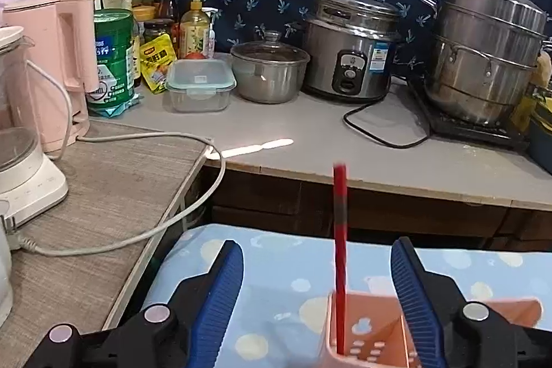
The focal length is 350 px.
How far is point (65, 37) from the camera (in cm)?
39.7
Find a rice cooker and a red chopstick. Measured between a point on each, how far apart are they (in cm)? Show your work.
Rice cooker: at (350, 36), depth ~ 76.3 cm
Red chopstick: at (340, 319), depth ~ 23.0 cm
Difference in the image plane ~ 39.3 cm
Depth difference = 76.3 - 23.0 = 53.3 cm
Straight-line distance = sqrt(difference in the image plane**2 + depth difference**2) = sqrt(39.3**2 + 53.3**2) = 66.2 cm
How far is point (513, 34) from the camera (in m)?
0.637
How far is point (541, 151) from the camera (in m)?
0.725
